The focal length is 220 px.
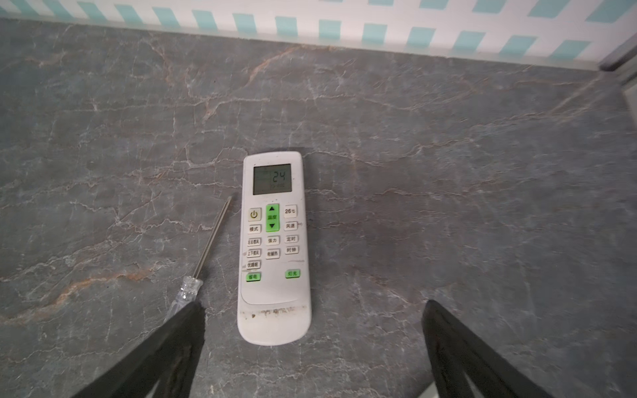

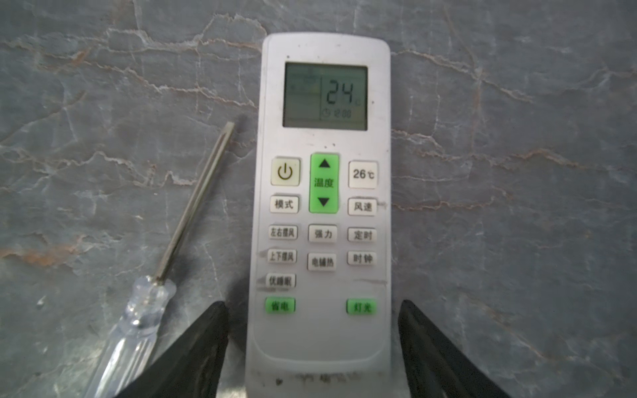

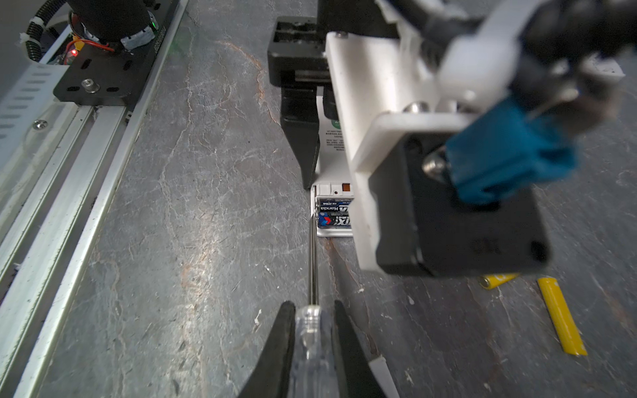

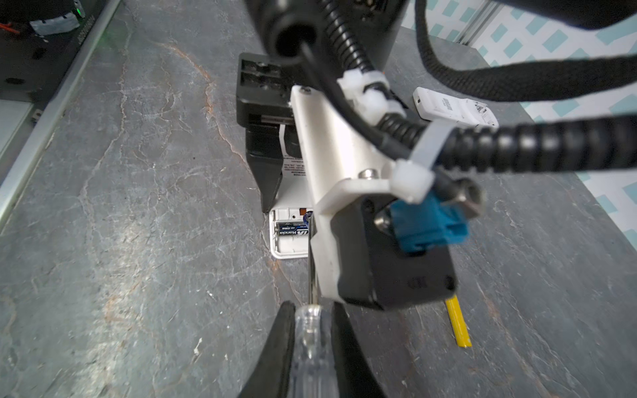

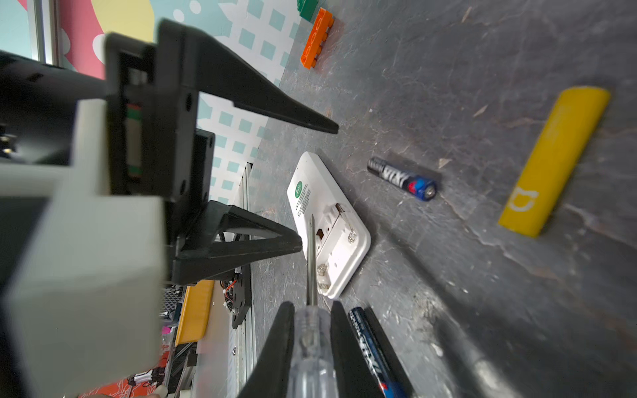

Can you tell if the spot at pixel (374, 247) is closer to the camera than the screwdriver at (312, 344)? no
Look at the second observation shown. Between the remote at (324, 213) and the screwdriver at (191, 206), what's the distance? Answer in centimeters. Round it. Roughly 6 cm.
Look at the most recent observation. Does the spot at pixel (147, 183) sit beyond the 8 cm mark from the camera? yes
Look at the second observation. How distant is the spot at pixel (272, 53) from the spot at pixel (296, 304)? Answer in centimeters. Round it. Roughly 10 cm.
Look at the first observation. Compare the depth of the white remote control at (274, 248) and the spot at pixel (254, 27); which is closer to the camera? Looks like the white remote control at (274, 248).
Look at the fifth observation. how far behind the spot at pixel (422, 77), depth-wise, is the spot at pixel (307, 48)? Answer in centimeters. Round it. About 17 cm further away.
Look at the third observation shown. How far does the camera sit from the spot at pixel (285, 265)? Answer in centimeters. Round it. It's roughly 16 cm from the lens.
